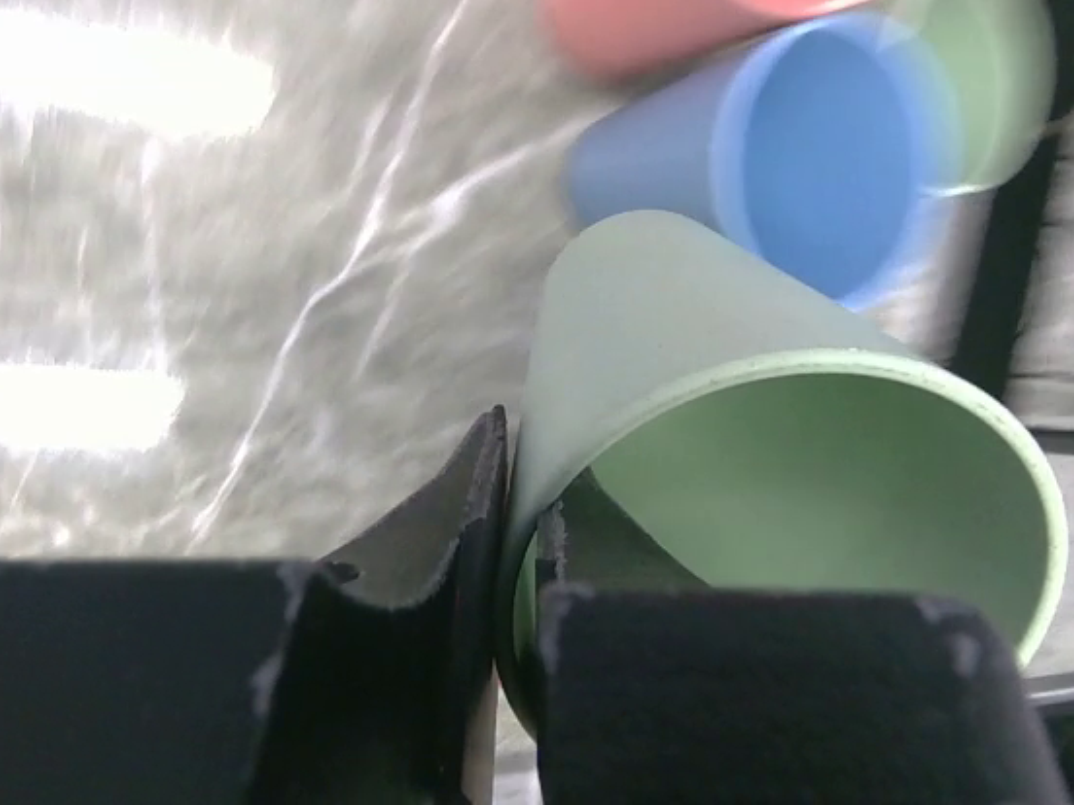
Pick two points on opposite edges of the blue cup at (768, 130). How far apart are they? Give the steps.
Physical span ≈ 9.9 cm
Edge pixels: (652, 94), (938, 184)
Span in pixels = √((938 - 652)² + (184 - 94)²) = 300 px
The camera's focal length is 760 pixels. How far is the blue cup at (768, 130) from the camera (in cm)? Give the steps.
Depth = focal length × physical span / span in pixels = 760 × 9.9 / 300 = 25.1 cm
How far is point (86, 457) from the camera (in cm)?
28.1
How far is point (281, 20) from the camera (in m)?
0.280
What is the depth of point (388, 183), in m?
0.305
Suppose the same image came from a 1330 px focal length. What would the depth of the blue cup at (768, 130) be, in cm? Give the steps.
Depth = focal length × physical span / span in pixels = 1330 × 9.9 / 300 = 43.9 cm
